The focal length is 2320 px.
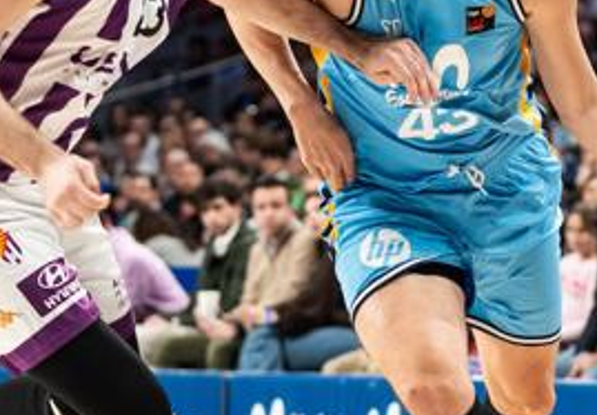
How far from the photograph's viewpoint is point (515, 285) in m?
5.50

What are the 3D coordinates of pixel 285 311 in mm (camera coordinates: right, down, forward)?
(-66, 513, 11418)

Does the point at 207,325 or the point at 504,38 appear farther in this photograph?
the point at 207,325

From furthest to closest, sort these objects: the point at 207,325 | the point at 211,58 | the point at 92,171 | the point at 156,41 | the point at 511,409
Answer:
the point at 211,58 > the point at 207,325 > the point at 511,409 > the point at 156,41 > the point at 92,171

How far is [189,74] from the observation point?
19.4 m

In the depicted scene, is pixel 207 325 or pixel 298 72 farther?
pixel 207 325

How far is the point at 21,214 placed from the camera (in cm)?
483

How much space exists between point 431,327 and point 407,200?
1.46 feet

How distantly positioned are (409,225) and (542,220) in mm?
335

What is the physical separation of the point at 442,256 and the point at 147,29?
99cm

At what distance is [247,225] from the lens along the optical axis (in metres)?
12.1

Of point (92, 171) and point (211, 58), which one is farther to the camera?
point (211, 58)

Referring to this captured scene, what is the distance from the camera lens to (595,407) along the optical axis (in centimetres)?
984

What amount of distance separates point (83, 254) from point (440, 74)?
3.17ft

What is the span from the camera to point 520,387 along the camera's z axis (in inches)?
225

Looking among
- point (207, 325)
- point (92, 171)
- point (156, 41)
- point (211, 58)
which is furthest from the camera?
point (211, 58)

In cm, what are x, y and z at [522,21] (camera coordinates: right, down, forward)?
(53, -44, 547)

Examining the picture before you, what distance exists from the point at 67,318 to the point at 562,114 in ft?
4.87

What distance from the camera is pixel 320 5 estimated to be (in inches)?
219

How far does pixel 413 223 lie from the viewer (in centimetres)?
546

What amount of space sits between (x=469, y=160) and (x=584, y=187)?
21.1 ft

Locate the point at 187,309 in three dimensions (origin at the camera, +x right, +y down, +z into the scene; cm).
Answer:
(-60, 55, 1256)

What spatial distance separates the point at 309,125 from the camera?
18.0ft
